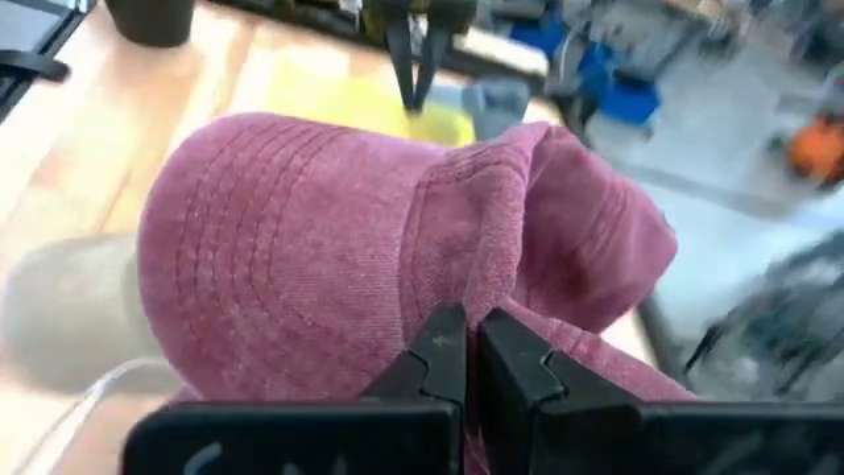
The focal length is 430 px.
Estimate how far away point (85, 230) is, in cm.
36.2
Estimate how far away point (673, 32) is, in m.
2.54
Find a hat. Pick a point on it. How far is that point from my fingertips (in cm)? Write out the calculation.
Where the fingertips would meet: at (465, 312), depth ≈ 10.9 cm
Hat: at (305, 238), depth ≈ 11.4 cm
Forward = object depth - fingertip depth = 11.4 - 10.9 = 0.5 cm
Right of the fingertips ≈ -4.2 cm
Down from the fingertips ≈ -1.9 cm
Total distance = √(forward² + right² + down²) = √(0.5² + (-4.2)² + (-1.9)²) = 4.6 cm
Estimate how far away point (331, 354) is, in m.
0.11
